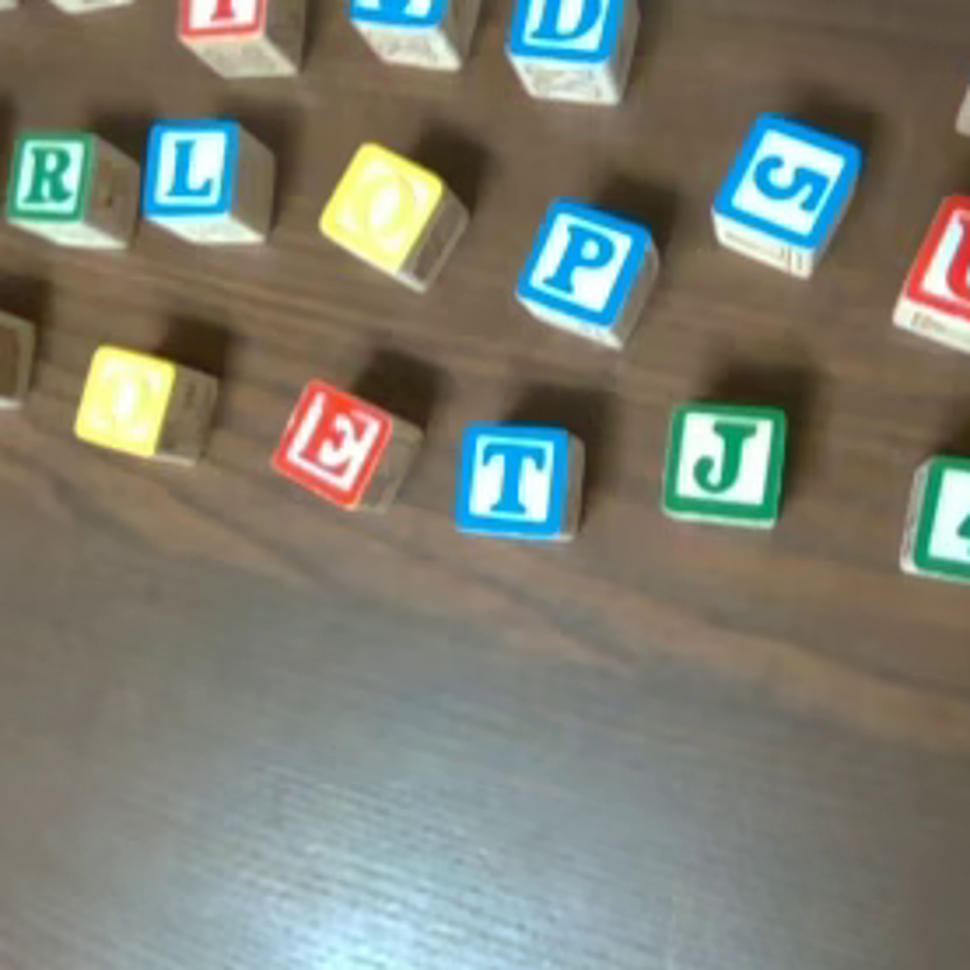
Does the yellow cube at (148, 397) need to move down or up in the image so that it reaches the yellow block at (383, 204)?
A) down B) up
B) up

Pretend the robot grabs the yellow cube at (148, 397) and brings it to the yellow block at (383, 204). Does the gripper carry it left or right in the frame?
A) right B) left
A) right

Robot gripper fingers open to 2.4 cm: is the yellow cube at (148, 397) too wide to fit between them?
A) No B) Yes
B) Yes

